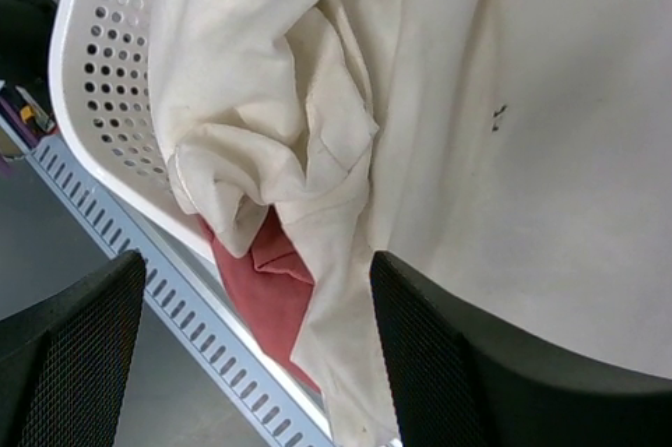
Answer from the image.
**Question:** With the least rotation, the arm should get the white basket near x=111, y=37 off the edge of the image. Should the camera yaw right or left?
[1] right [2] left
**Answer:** 1

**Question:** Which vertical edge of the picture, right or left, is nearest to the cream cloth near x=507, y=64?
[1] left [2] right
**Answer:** 2

